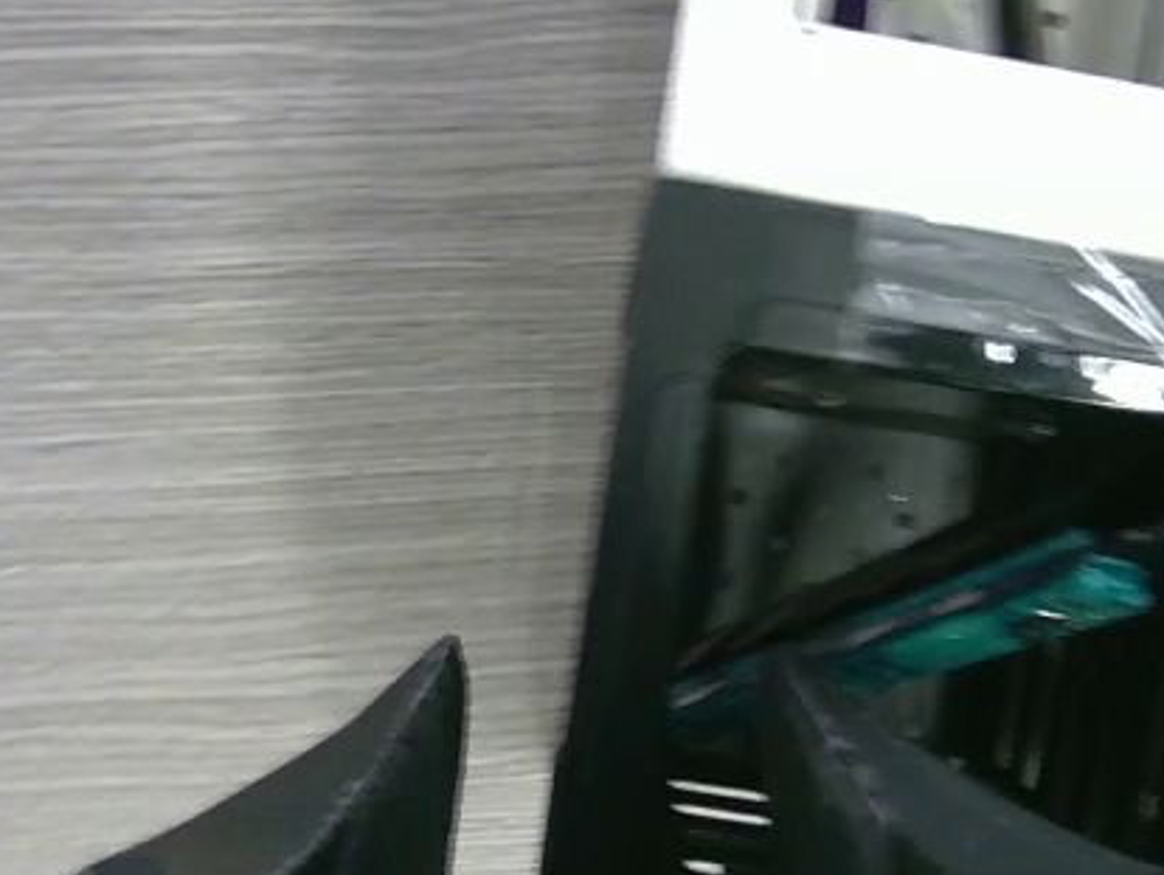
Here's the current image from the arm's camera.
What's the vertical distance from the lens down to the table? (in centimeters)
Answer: 24.8 cm
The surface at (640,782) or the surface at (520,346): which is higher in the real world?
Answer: the surface at (640,782)
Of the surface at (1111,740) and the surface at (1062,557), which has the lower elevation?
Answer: the surface at (1111,740)
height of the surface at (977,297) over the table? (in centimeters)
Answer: 12.9 cm
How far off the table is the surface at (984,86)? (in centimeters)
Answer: 12.9 cm
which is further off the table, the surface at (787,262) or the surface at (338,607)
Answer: the surface at (787,262)
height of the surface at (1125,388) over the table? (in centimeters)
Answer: 12.9 cm
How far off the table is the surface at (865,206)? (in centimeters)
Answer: 12.9 cm
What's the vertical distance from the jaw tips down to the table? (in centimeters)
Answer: 10.1 cm
